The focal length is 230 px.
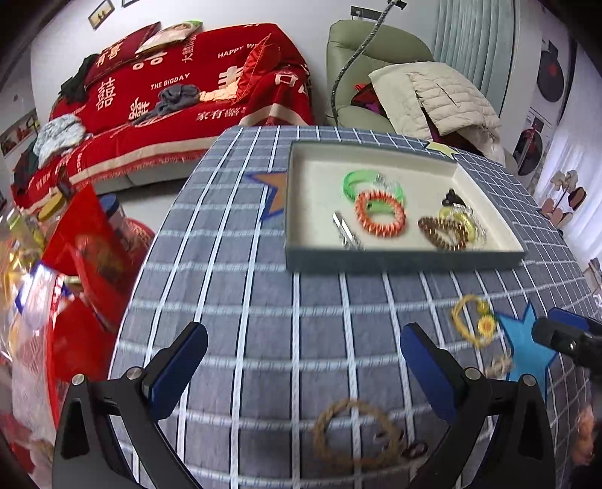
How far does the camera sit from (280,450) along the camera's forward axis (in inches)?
4.31

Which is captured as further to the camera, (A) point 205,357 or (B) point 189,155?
(B) point 189,155

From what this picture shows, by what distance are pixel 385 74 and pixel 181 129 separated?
917 millimetres

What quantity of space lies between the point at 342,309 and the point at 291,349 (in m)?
0.051

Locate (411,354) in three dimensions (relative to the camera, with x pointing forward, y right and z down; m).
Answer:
(0.092, 0.050, 0.045)

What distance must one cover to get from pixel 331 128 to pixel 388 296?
399 millimetres

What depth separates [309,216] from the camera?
0.245 metres

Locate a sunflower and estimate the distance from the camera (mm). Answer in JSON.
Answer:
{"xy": [474, 320], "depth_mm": 169}

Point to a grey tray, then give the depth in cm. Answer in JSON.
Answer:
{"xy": [376, 259], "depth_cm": 18.4}

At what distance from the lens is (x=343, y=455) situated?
0.107m

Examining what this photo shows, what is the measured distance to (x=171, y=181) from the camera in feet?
4.068

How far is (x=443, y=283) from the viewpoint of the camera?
0.196 m

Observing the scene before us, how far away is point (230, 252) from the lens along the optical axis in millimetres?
212

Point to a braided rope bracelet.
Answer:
[353, 432]

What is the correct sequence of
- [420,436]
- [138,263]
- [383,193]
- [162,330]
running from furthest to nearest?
1. [138,263]
2. [383,193]
3. [162,330]
4. [420,436]

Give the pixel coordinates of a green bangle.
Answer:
(353,180)

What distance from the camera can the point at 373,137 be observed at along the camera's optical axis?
0.420 metres

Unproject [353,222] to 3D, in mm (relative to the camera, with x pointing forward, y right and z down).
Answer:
(241, 53, -37)

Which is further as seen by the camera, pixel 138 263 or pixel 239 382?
pixel 138 263

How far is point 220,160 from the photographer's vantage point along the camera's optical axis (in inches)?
12.88

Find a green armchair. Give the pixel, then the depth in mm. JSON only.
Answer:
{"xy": [375, 64], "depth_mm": 907}

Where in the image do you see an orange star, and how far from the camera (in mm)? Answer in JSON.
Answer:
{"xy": [272, 192], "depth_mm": 276}

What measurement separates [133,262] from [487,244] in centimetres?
67.5
